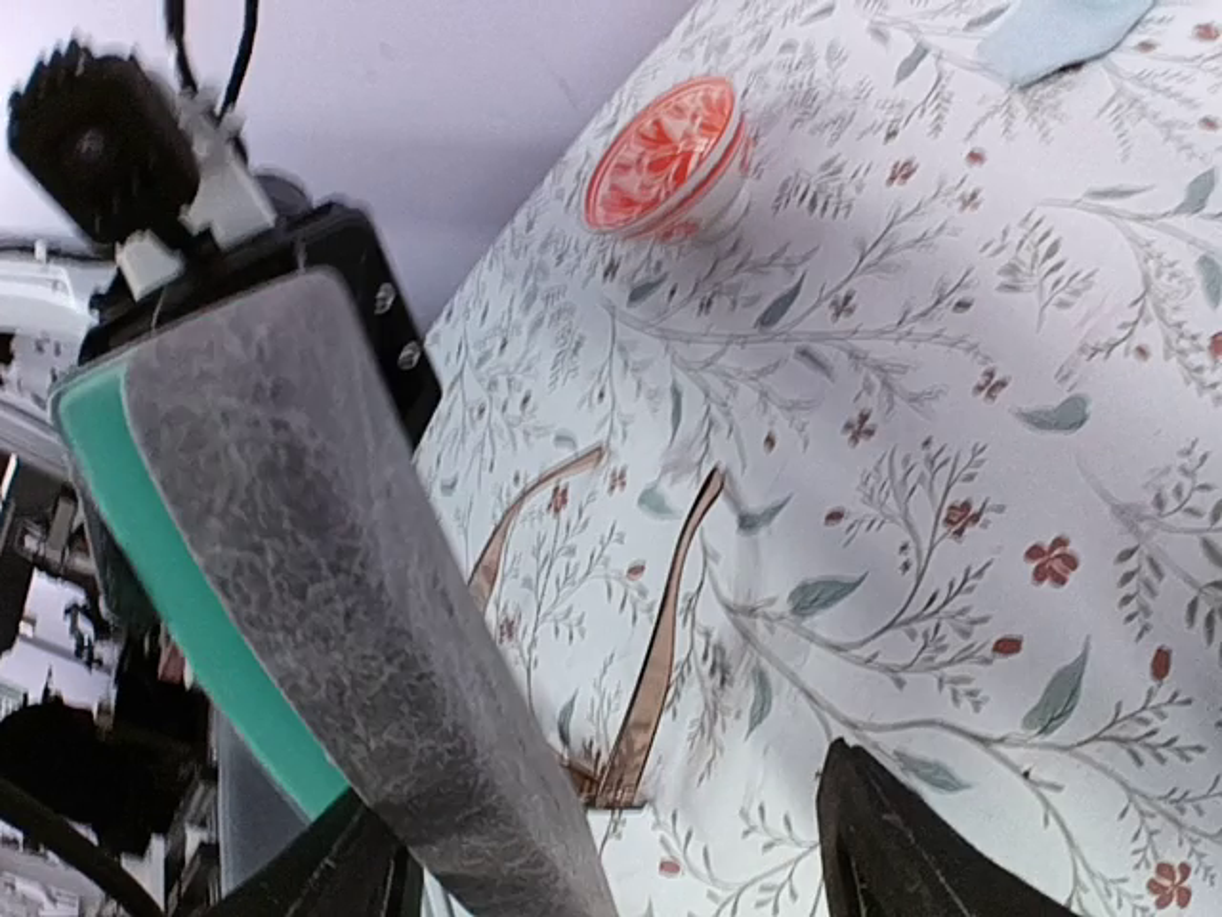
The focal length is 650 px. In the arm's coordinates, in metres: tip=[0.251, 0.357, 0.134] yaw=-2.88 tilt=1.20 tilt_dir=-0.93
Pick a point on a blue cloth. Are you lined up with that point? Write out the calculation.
Blue cloth: pixel (1045, 37)
Going straight down, the gripper lands at: (622, 788)
Offset right in the image ≈ 0.179 m
Offset up in the image ≈ 0.279 m
Image right, in the arm's axes = (cos(yaw), sin(yaw)) = (cos(-2.88), sin(-2.88)) = (-0.966, -0.259)
Image up, in the arm's axes = (-sin(yaw), cos(yaw)) = (0.259, -0.966)
Move = offset right × image right + offset up × image up = 0.179 × (-0.966, -0.259) + 0.279 × (0.259, -0.966) = (-0.101, -0.316) m
Goal = tip + move = (0.251, 0.357) + (-0.101, -0.316) = (0.150, 0.041) m
Distance to move = √((-0.101)² + (-0.316)²) = 0.332 m
Lined up (within 0.02 m)? 0.332 ≥ 0.02, so no
